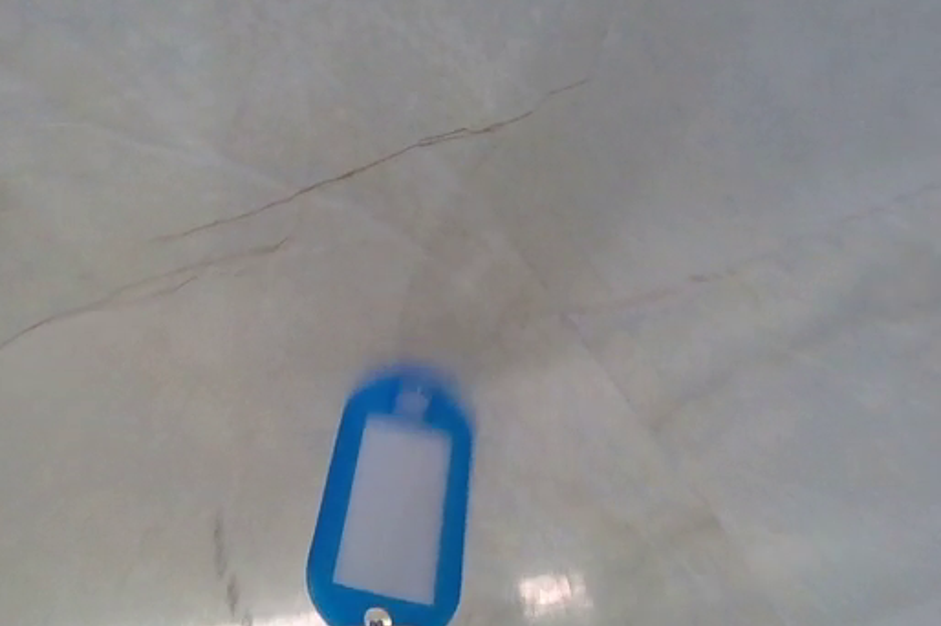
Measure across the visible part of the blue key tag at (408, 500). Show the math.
Actual size ≈ 2.5 cm
Edges: (325, 493), (465, 505)
Size in pixels = sqrt((465 - 325)^2 + (505 - 493)^2) = 141 px
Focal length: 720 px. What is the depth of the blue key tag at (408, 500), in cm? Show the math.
Depth = focal length * actual size / size in pixels = 720 * 2.5 / 141 = 12.8 cm
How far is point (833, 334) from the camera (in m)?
0.123
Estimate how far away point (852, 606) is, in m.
0.139
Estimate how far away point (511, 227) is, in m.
0.119
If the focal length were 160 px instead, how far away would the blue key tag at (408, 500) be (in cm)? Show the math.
Depth = focal length * actual size / size in pixels = 160 * 2.5 / 141 = 2.8 cm
